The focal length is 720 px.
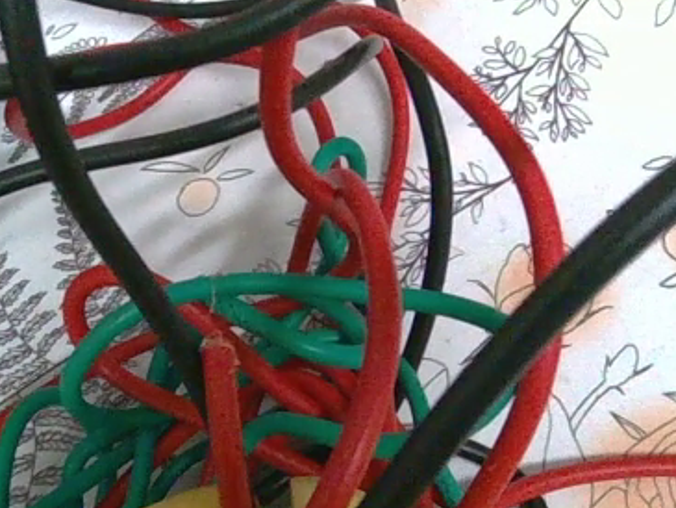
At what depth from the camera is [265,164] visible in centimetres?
14.0

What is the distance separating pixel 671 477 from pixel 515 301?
3.5 centimetres

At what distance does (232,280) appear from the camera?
103mm

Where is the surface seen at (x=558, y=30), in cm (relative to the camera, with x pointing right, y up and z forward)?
(4.2, 4.3, 14.5)

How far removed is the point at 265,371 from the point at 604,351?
57 millimetres

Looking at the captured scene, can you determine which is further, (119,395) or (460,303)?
(119,395)

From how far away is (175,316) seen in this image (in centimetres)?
7.1

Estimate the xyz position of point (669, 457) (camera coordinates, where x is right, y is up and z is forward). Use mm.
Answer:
(50, -31, 116)

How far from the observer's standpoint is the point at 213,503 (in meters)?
0.08

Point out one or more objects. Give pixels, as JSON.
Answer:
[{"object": "cables", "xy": [280, 312]}]

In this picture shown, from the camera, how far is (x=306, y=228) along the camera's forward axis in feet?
0.41

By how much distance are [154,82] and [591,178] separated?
0.286ft

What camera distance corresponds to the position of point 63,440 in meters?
0.12

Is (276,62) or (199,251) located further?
(199,251)

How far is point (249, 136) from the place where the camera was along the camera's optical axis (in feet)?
0.47

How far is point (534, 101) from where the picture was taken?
0.14 m
